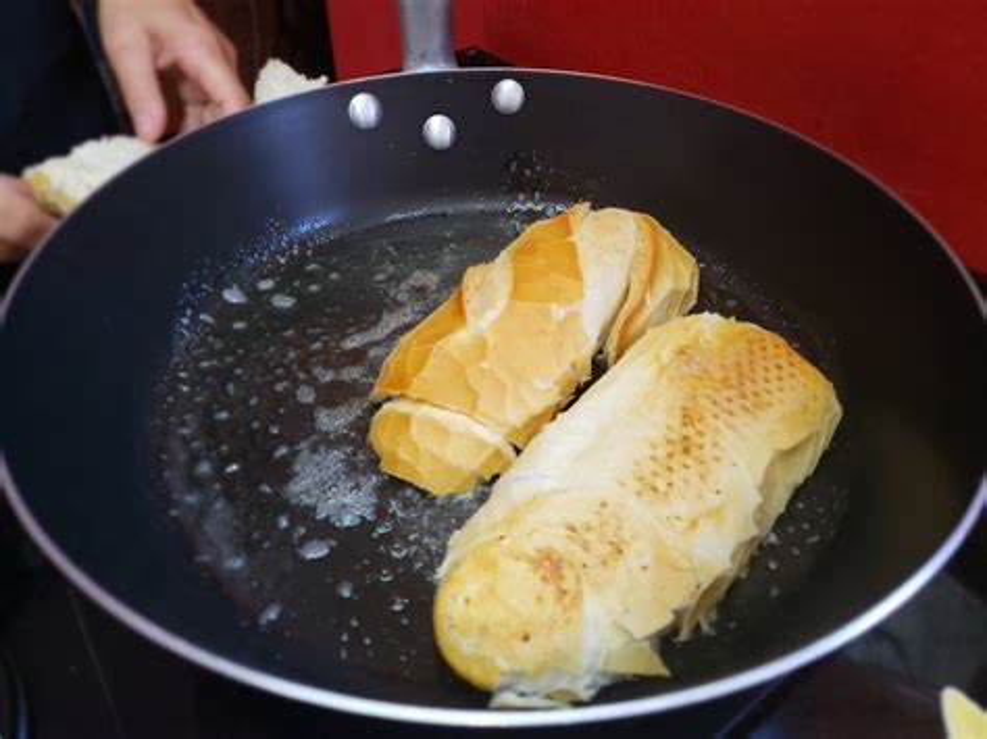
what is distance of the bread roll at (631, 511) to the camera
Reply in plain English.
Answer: The bread roll at (631, 511) is at a depth of 38 centimetres.
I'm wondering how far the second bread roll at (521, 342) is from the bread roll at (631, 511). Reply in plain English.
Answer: distance from the bread roll at (631, 511) to the second bread roll at (521, 342) is roughly 8 centimetres
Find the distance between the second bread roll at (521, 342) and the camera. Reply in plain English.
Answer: The range from the camera to the second bread roll at (521, 342) is 43 centimetres.
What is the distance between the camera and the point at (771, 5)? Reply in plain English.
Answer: The scene depth at the point at (771, 5) is 49 centimetres.
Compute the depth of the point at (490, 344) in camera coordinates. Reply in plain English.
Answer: From the viewpoint of this photo, the point at (490, 344) is 42 centimetres away.
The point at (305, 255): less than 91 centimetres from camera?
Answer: yes
